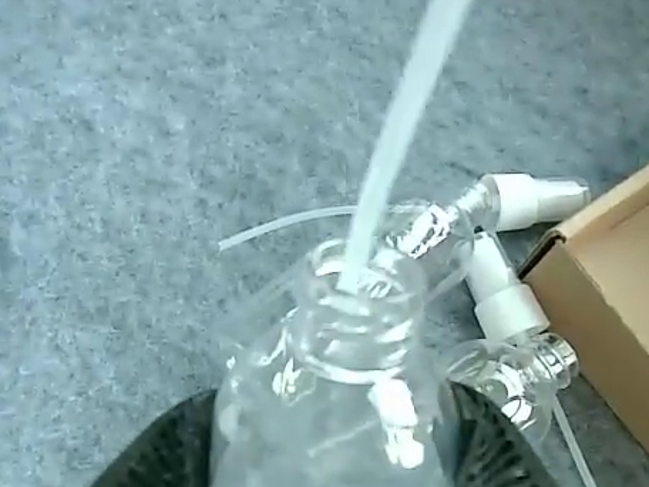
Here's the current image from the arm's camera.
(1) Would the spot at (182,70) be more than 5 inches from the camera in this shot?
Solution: Yes
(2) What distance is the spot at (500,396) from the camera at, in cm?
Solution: Approx. 19.6 centimetres
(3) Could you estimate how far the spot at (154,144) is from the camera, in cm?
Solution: Approx. 25.8 centimetres
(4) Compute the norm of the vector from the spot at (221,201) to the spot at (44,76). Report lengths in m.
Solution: Approx. 0.090 metres
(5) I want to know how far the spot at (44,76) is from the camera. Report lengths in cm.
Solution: Approx. 26.7 centimetres
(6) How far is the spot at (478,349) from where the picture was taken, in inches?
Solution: Approx. 8.7 inches
